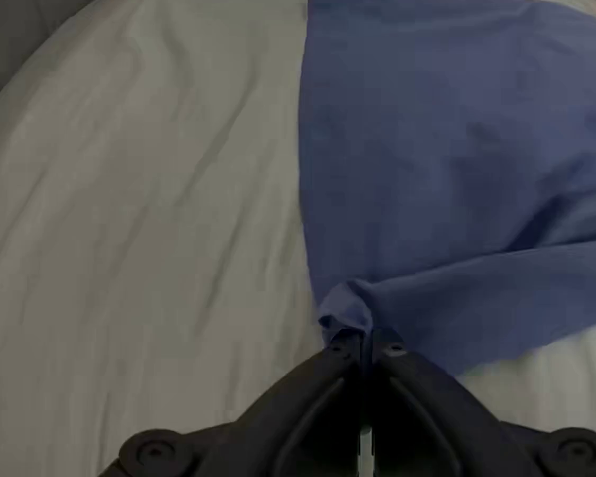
- For this image, determine the depth of point 592,127. In mm, please. Return JSON.
- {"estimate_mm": 154}
- Could you estimate how much farther point 311,114 is from the camera than point 235,170? In mm, please. Return JSON.
- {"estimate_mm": 43}
- Tell which is farther away: point 588,143 or point 222,234. Return JSON.
- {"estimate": "point 588,143"}
- Depth reading at point 515,238? In mm, please. Return JSON.
- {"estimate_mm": 144}
